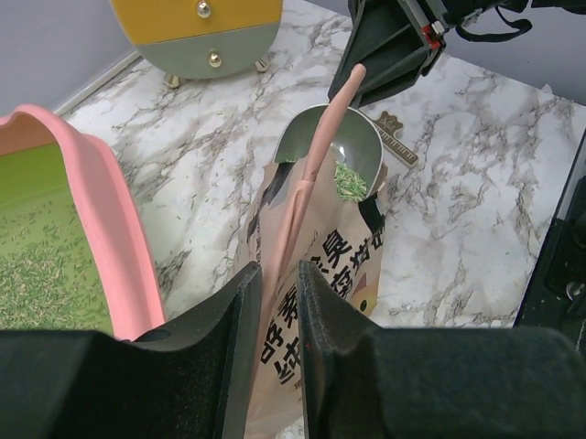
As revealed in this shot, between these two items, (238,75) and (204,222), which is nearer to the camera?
(204,222)

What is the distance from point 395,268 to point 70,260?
0.409m

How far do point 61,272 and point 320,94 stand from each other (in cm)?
45.7

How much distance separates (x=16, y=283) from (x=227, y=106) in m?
0.381

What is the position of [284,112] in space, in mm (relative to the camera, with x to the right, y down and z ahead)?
(-19, -179, 577)

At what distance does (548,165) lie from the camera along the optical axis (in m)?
0.524

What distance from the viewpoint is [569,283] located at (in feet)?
1.404

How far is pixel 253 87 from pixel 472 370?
2.071 feet

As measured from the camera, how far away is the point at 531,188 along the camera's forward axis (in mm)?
505

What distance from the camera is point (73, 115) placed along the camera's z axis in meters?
0.578

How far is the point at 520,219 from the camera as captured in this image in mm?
481

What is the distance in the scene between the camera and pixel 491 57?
0.634 m

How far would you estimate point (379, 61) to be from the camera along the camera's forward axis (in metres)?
0.282

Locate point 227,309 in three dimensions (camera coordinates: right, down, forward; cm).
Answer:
(-1.8, 2.2, 9.2)

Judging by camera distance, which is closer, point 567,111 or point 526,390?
point 526,390

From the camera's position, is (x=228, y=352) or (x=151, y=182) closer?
(x=228, y=352)

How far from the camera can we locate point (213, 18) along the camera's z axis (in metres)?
0.505

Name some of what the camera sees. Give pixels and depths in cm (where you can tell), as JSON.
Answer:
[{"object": "little clean litter", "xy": [350, 181], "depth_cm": 27.2}, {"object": "scoop", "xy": [340, 151]}]
